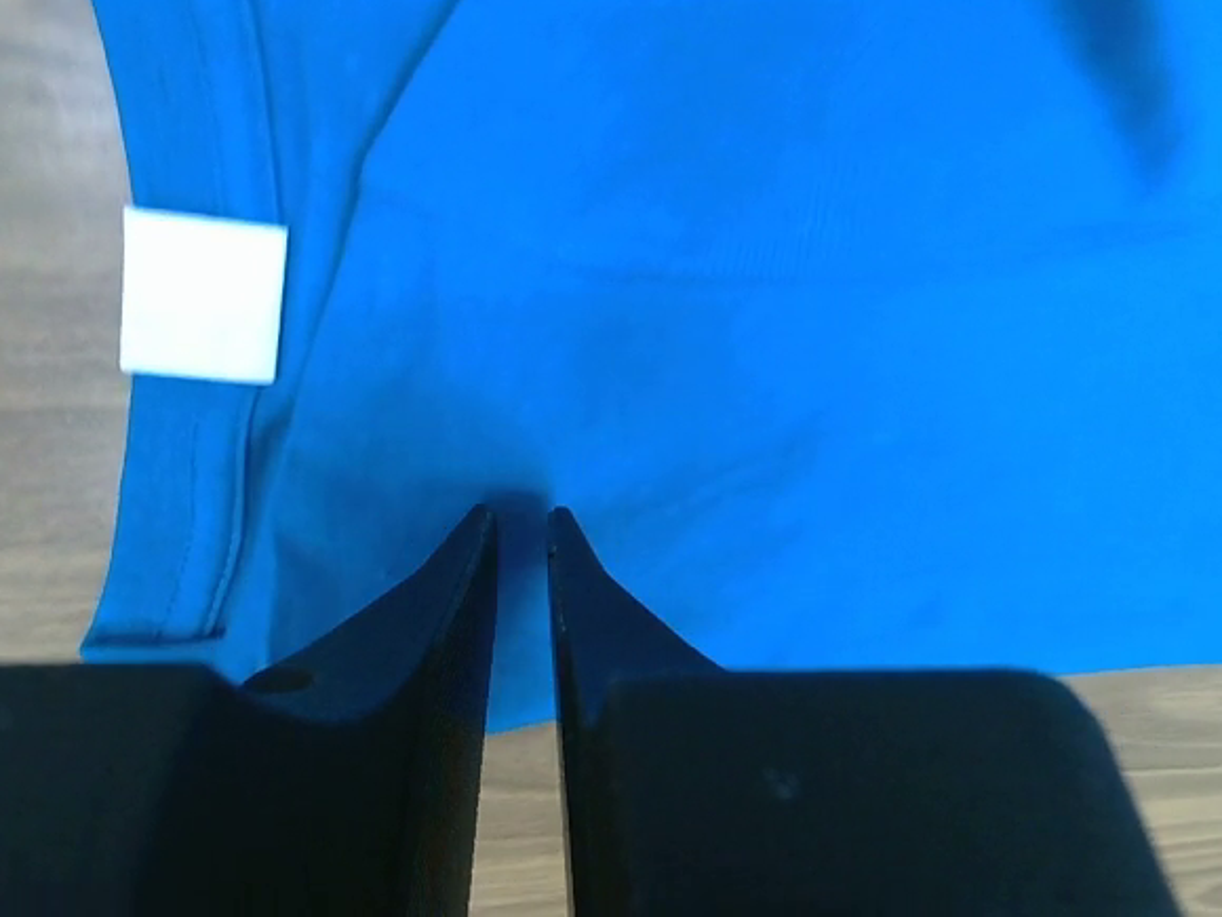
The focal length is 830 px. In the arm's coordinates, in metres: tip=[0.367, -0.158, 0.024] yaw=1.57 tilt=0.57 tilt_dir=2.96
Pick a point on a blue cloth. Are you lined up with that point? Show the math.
Blue cloth: at (784, 243)
Where the gripper would land: (515, 511)
Gap right in the image ≈ 0.047 m
Gap up in the image ≈ 0.049 m
Image right, in the arm's axes = (cos(yaw), sin(yaw)) = (cos(1.57), sin(1.57)) = (0.001, 1.000)
Image up, in the arm's axes = (-sin(yaw), cos(yaw)) = (-1.000, 0.001)
Move = gap right * image right + gap up * image up = 0.047 * (0.001, 1.000) + 0.049 * (-1.000, 0.001) = (-0.049, 0.047) m
New position = tip + move = (0.367, -0.158) + (-0.049, 0.047) = (0.318, -0.111) m
Distance to move = sqrt((-0.049)^2 + 0.047^2) = 0.068 m
Lined up (within 0.02 m)? 0.068 >= 0.02, so no
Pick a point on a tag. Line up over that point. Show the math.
Tag: at (203, 279)
Where the gripper would land: (515, 511)
Gap right in the image ≈ -0.050 m
Gap up in the image ≈ 0.045 m
Image right, in the arm's axes = (cos(yaw), sin(yaw)) = (cos(1.57), sin(1.57)) = (0.001, 1.000)
Image up, in the arm's axes = (-sin(yaw), cos(yaw)) = (-1.000, 0.001)
Move = gap right * image right + gap up * image up = -0.050 * (0.001, 1.000) + 0.045 * (-1.000, 0.001) = (-0.045, -0.050) m
New position = tip + move = (0.367, -0.158) + (-0.045, -0.050) = (0.322, -0.208) m
Distance to move = sqrt((-0.045)^2 + (-0.050)^2) = 0.067 m
Lined up before moving (within 0.02 m)? 0.067 >= 0.02, so no
